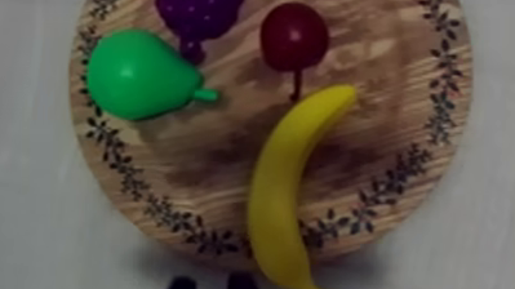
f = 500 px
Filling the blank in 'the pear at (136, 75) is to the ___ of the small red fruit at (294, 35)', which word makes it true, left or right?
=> Left.
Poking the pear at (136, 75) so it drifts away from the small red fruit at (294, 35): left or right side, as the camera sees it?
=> Right.
